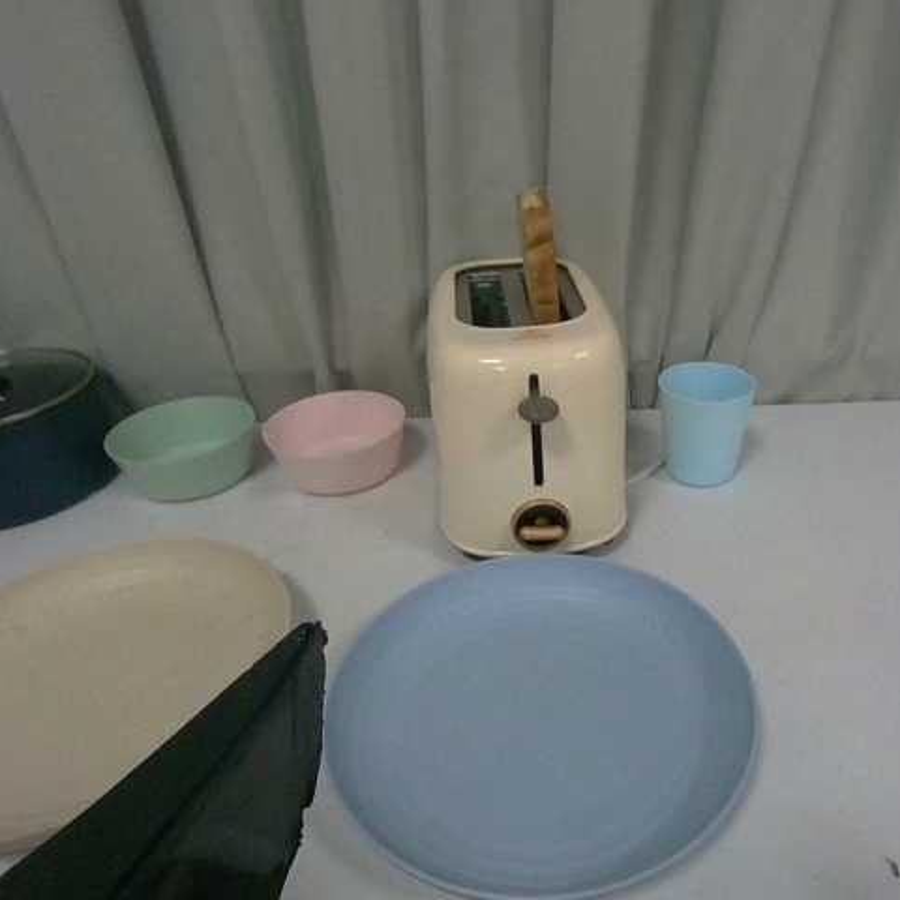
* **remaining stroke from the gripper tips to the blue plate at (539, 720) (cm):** 20.4
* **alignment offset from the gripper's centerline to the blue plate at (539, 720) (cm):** 0.9 to the left, 25.7 down
